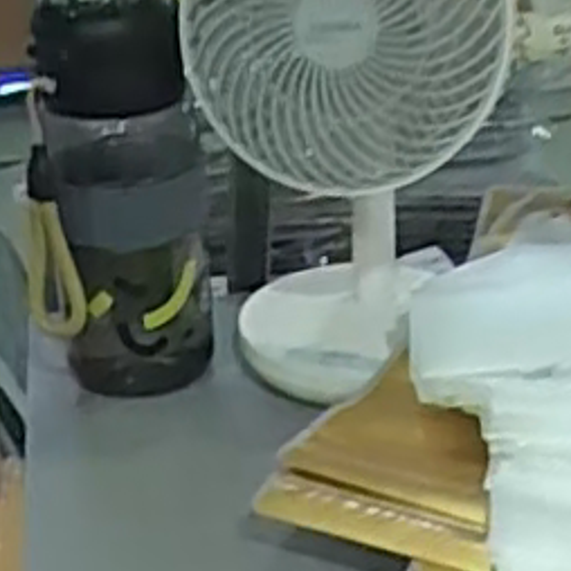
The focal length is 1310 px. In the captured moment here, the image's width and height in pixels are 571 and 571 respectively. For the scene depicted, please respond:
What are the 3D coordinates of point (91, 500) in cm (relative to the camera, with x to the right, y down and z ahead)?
(-9.5, 10.5, 63.6)

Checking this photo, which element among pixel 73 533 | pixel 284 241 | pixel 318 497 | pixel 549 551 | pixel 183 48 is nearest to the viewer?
pixel 549 551

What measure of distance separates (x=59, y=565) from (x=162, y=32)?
26.2cm

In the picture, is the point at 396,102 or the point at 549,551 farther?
the point at 396,102

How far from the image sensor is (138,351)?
705 millimetres

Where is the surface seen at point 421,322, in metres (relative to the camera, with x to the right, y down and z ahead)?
(0.069, 0.019, 0.656)

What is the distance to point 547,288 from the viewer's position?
658mm

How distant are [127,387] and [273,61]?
0.659 feet

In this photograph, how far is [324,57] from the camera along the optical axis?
63.0 centimetres

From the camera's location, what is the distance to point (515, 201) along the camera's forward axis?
0.824m

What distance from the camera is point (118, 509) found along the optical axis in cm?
63.0

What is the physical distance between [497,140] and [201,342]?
481mm

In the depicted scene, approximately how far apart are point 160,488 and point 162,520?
0.026 meters

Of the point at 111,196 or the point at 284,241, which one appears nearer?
the point at 111,196

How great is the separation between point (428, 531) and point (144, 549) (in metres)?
0.139

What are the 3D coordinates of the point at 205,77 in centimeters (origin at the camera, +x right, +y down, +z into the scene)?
(-3.9, -10.3, 65.2)

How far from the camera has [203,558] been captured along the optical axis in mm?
588

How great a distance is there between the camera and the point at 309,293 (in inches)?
29.86

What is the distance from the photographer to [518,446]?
1.787 feet

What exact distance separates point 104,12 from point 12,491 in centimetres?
24.7

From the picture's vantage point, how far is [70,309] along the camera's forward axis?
674 millimetres

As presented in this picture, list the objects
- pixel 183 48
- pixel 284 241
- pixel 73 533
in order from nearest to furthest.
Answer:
1. pixel 73 533
2. pixel 183 48
3. pixel 284 241

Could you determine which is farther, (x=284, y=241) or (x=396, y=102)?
(x=284, y=241)
